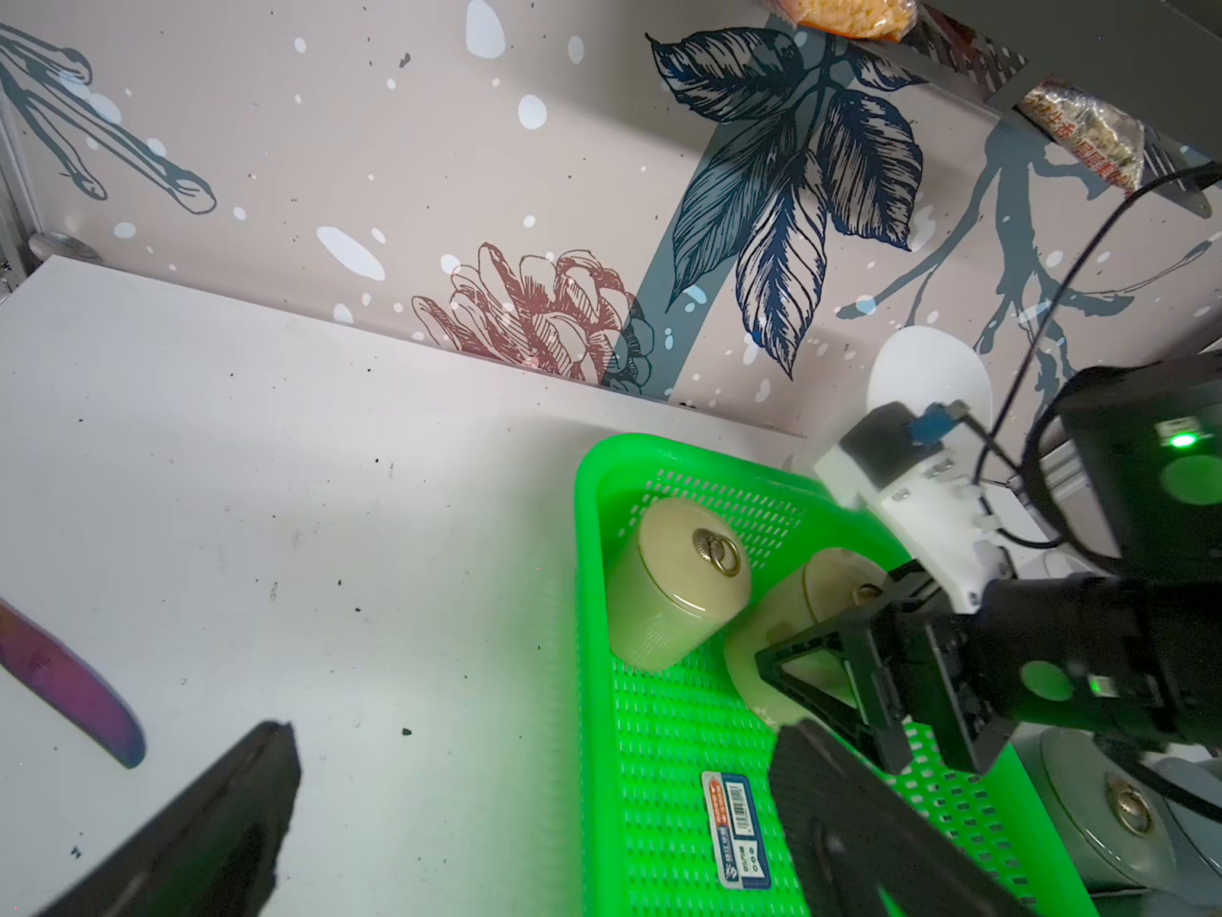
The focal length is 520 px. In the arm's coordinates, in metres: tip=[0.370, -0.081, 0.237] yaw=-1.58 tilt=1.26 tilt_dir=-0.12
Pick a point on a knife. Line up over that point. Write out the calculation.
Knife: at (35, 657)
Where the gripper would land: (390, 888)
Gap right in the picture ≈ -0.192 m
Gap up in the picture ≈ 0.080 m
Picture right, in the arm's axes = (cos(yaw), sin(yaw)) = (cos(-1.58), sin(-1.58)) = (-0.009, -1.000)
Picture up, in the arm's axes = (-sin(yaw), cos(yaw)) = (1.000, -0.009)
Move = gap right · picture right + gap up · picture up = -0.192 · (-0.009, -1.000) + 0.080 · (1.000, -0.009) = (0.082, 0.191) m
Goal = tip + move = (0.370, -0.081) + (0.082, 0.191) = (0.452, 0.110) m
Distance to move = √(0.082² + 0.191²) = 0.208 m
Lined up to begin with (within 0.02 m)? 0.208 ≥ 0.02, so no
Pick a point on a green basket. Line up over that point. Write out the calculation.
Green basket: at (671, 724)
Where the gripper would land: (390, 888)
Gap right in the picture ≈ 0.162 m
Gap up in the picture ≈ 0.082 m
Picture right, in the arm's axes = (cos(yaw), sin(yaw)) = (cos(-1.58), sin(-1.58)) = (-0.009, -1.000)
Picture up, in the arm's axes = (-sin(yaw), cos(yaw)) = (1.000, -0.009)
Move = gap right · picture right + gap up · picture up = 0.162 · (-0.009, -1.000) + 0.082 · (1.000, -0.009) = (0.081, -0.163) m
Goal = tip + move = (0.370, -0.081) + (0.081, -0.163) = (0.451, -0.244) m
Distance to move = √(0.081² + (-0.163)²) = 0.182 m
Lined up to begin with (within 0.02 m)? 0.182 ≥ 0.02, so no
